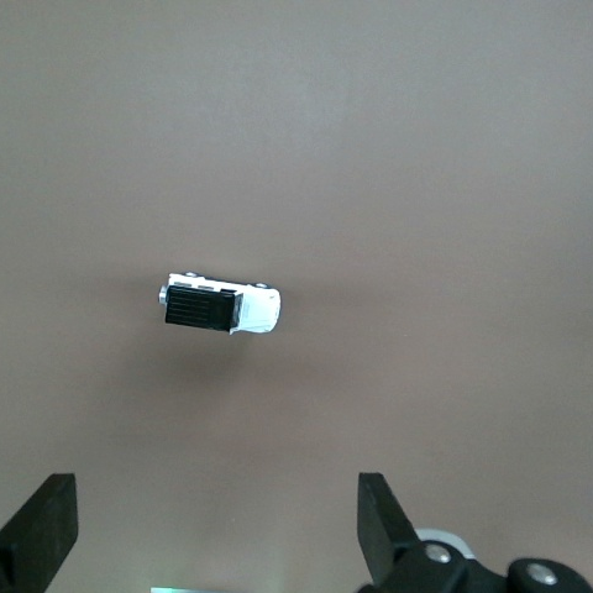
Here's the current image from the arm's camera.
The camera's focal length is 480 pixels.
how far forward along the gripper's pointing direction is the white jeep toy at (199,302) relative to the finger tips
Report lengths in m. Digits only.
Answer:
0.309
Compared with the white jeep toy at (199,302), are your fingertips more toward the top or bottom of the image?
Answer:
bottom
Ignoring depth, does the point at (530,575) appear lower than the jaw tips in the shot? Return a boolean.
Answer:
true
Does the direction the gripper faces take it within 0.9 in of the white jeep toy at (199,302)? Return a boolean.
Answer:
false
